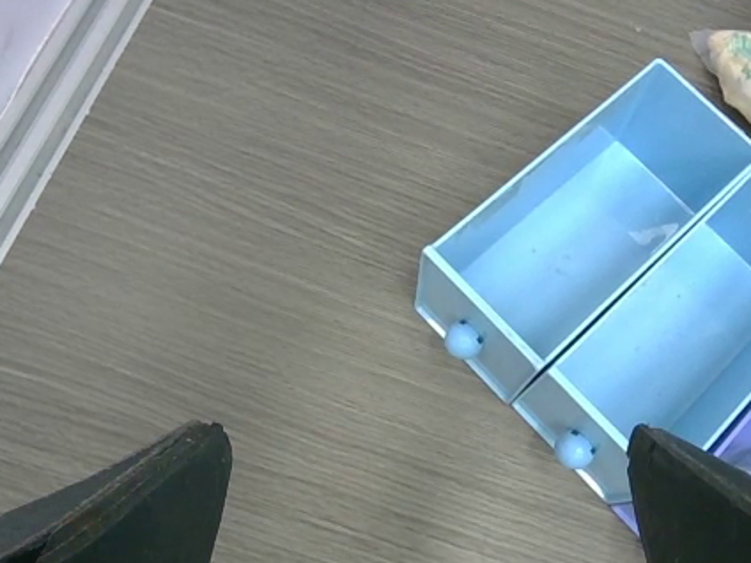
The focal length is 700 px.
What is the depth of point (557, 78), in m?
0.428
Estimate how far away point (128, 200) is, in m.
0.373
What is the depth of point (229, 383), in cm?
35.5
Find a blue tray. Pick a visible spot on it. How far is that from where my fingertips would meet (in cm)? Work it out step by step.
Where the fingertips would meet: at (427, 445), depth: about 14.9 cm
Blue tray: at (537, 262), depth: about 38.9 cm
Forward = object depth - fingertip depth = 38.9 - 14.9 = 24.0 cm
Right of the fingertips: about 5.6 cm
Down from the fingertips: about -7.2 cm
Total distance = sqrt(forward^2 + right^2 + down^2) = sqrt(24.0^2 + 5.6^2 + (-7.2)^2) = 25.7 cm
